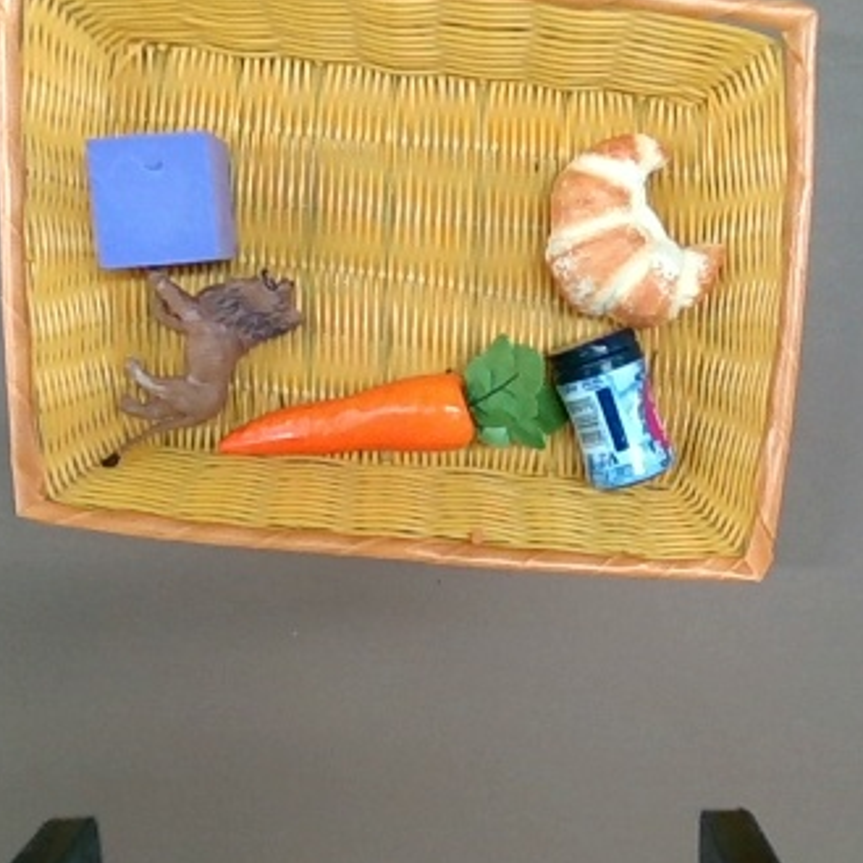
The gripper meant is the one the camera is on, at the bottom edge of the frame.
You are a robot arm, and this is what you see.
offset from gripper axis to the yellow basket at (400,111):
left: 2.4 centimeters / up: 19.9 centimeters
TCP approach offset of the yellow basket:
40.2 centimeters
